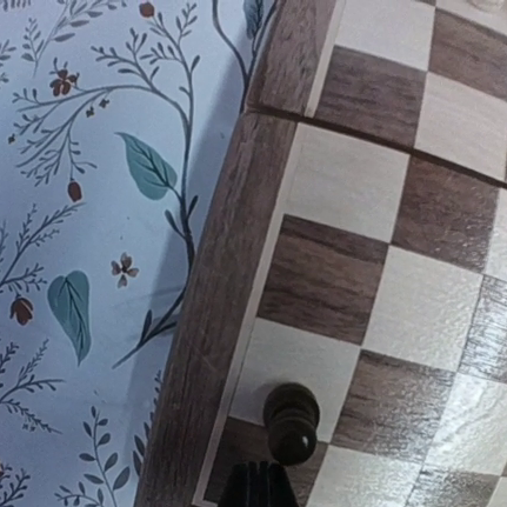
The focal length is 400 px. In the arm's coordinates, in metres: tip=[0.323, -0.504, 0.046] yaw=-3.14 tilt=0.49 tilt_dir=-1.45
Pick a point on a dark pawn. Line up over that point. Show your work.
Dark pawn: pixel (292, 421)
Where the gripper would land: (261, 456)
Gap right in the picture ≈ 0.008 m
Gap up in the picture ≈ 0.017 m
Picture right, in the arm's axes = (cos(yaw), sin(yaw)) = (cos(-3.14), sin(-3.14)) = (-1.000, -0.002)
Picture up, in the arm's axes = (-sin(yaw), cos(yaw)) = (0.002, -1.000)
Move = gap right × picture right + gap up × picture up = 0.008 × (-1.000, -0.002) + 0.017 × (0.002, -1.000) = (-0.008, -0.017) m
Target = tip + move = (0.323, -0.504) + (-0.008, -0.017) = (0.315, -0.521) m
Distance to move = √((-0.008)² + (-0.017)²) = 0.019 m
Lined up before the move (within 0.02 m)? 0.019 < 0.02, so yes
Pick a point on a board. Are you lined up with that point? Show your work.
Board: pixel (437, 225)
Where the gripper would land: (261, 456)
Gap right in the picture ≈ 0.050 m
Gap up in the picture ≈ 0.067 m
Picture right, in the arm's axes = (cos(yaw), sin(yaw)) = (cos(-3.14), sin(-3.14)) = (-1.000, -0.002)
Picture up, in the arm's axes = (-sin(yaw), cos(yaw)) = (0.002, -1.000)
Move = gap right × picture right + gap up × picture up = 0.050 × (-1.000, -0.002) + 0.067 × (0.002, -1.000) = (-0.050, -0.067) m
Target = tip + move = (0.323, -0.504) + (-0.050, -0.067) = (0.273, -0.571) m
Distance to move = √((-0.050)² + (-0.067)²) = 0.084 m
Lined up (within 0.02 m)? 0.084 ≥ 0.02, so no
